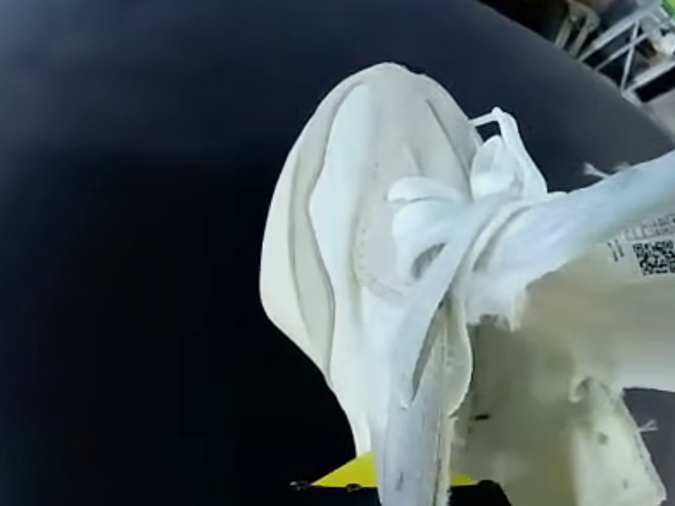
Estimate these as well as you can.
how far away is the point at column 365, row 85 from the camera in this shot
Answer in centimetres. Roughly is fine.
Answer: 14 cm
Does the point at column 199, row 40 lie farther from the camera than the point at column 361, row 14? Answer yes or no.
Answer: no
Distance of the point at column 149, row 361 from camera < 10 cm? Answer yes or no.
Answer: no
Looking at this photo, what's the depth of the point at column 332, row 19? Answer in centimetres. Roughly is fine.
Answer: 28 cm
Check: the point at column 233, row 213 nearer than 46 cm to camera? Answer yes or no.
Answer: yes
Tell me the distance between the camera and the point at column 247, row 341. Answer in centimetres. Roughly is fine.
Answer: 20 cm
